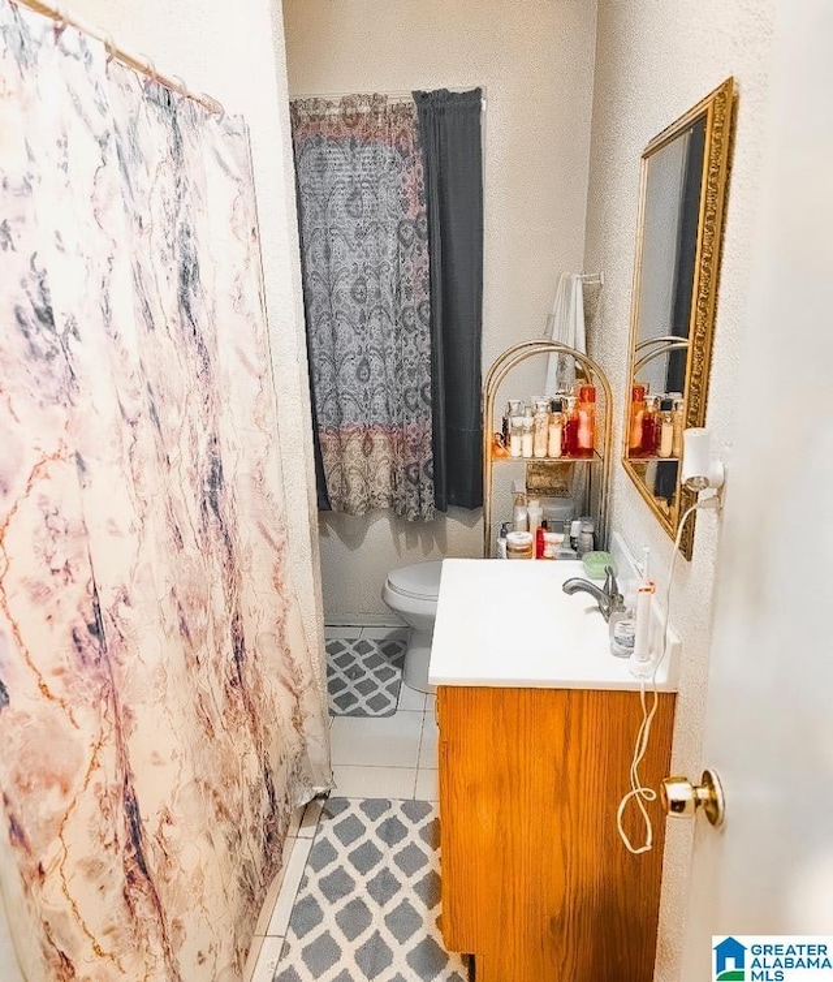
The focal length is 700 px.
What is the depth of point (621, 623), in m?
1.40
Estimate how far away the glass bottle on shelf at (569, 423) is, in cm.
200.8
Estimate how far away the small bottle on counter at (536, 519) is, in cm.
205.1
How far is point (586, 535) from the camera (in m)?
1.96
